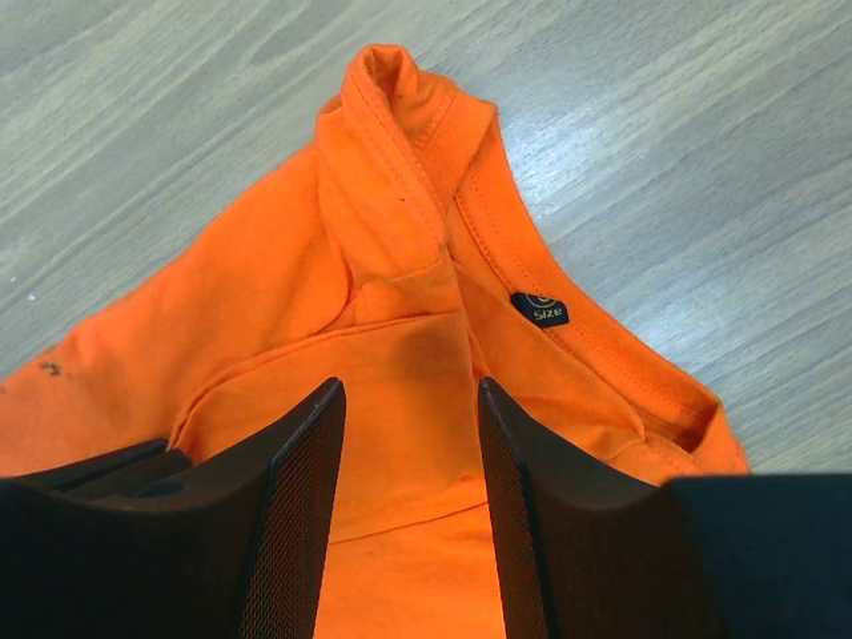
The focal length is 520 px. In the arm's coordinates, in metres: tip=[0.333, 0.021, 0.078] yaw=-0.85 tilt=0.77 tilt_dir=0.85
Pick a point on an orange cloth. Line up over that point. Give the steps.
Orange cloth: pixel (365, 266)
Going straight down, the gripper lands at: (423, 368)
Offset right in the image ~ -0.019 m
Offset up in the image ~ 0.035 m
Image right, in the arm's axes = (cos(yaw), sin(yaw)) = (cos(-0.85), sin(-0.85)) = (0.660, -0.751)
Image up, in the arm's axes = (-sin(yaw), cos(yaw)) = (0.751, 0.660)
Move = offset right * image right + offset up * image up = -0.019 * (0.660, -0.751) + 0.035 * (0.751, 0.660) = (0.014, 0.037) m
Target = tip + move = (0.333, 0.021) + (0.014, 0.037) = (0.347, 0.058) m
Distance to move = sqrt(0.014**2 + 0.037**2) = 0.040 m
Already lined up (within 0.02 m)? 0.040 >= 0.02, so no
